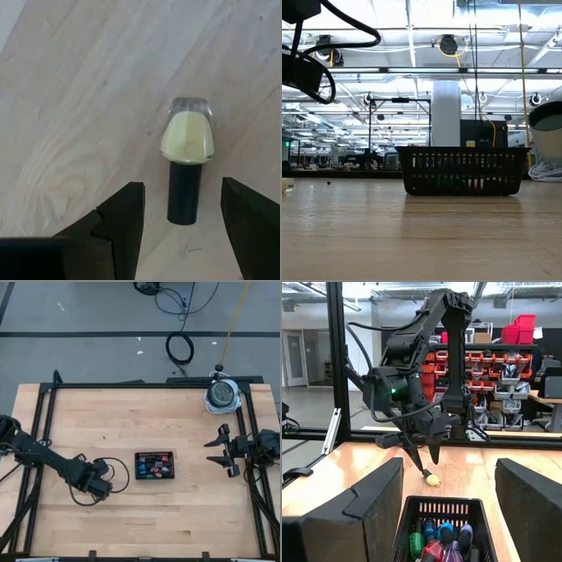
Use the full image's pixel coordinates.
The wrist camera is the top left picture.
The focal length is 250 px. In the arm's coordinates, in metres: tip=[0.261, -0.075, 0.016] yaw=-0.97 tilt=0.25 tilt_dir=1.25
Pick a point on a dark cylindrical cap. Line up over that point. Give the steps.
Dark cylindrical cap: pixel (184, 194)
Where the gripper would land: (183, 177)
Error right in the image ~ 0.000 m
Error up in the image ~ -0.009 m
Image right, in the arm's axes = (cos(yaw), sin(yaw)) = (cos(-0.97), sin(-0.97)) = (0.565, -0.825)
Image up, in the arm's axes = (-sin(yaw), cos(yaw)) = (0.825, 0.565)
Move = error right * image right + error up * image up = 0.000 * (0.565, -0.825) + (-0.009) * (0.825, 0.565) = (-0.007, -0.005) m
Target = tip + move = (0.261, -0.075) + (-0.007, -0.005) = (0.254, -0.080) m
Length of the move = sqrt((-0.007)**2 + (-0.005)**2) = 0.009 m
Lined up before the move (within 0.02 m)? 0.009 < 0.02, so yes
